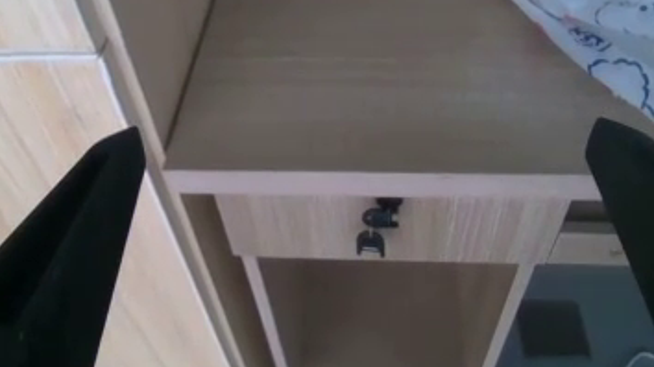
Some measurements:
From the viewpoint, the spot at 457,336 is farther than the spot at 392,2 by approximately 0.384 meters.
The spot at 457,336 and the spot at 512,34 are 0.555 meters apart.
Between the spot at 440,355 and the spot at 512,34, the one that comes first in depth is the spot at 512,34.
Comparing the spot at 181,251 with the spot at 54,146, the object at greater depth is the spot at 181,251.
